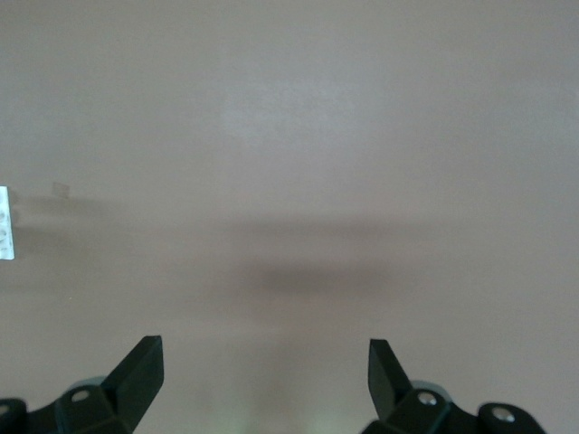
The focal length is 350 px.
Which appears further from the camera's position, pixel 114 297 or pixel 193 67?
pixel 114 297

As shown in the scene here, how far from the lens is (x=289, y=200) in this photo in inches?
22.50

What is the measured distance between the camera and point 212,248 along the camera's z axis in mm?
591

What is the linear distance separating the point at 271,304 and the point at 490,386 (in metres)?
0.416

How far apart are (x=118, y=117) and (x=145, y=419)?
1.811 feet

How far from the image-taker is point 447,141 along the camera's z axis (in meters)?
0.547

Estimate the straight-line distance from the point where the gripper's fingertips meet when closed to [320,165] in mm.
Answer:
426

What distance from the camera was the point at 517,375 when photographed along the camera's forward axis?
61.0 centimetres

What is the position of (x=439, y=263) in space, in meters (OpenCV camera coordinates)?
(0.246, 0.075, 0.581)

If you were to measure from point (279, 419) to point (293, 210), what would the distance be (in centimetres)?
39.3

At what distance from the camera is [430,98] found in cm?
53.6

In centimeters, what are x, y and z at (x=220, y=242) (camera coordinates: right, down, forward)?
(-12.0, 4.1, 58.8)

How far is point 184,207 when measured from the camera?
1.904 ft

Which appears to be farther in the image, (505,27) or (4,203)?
(4,203)

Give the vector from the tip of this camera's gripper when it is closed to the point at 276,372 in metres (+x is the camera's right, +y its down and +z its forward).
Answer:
(-0.017, 0.217, 0.463)

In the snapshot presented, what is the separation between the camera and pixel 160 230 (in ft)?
1.932

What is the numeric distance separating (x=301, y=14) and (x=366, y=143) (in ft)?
0.709

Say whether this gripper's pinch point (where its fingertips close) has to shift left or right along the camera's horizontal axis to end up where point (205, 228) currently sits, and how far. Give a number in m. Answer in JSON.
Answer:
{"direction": "left", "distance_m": 0.133}

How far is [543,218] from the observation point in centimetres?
56.1

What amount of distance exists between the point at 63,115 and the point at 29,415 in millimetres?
587

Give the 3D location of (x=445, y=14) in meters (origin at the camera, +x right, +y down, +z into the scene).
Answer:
(0.228, -0.304, 0.514)

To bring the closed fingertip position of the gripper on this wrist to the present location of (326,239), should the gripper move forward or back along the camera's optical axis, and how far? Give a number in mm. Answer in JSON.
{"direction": "forward", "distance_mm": 417}

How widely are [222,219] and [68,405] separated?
1.592ft

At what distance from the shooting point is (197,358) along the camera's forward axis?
2.060ft

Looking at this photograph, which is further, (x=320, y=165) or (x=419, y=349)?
(x=419, y=349)
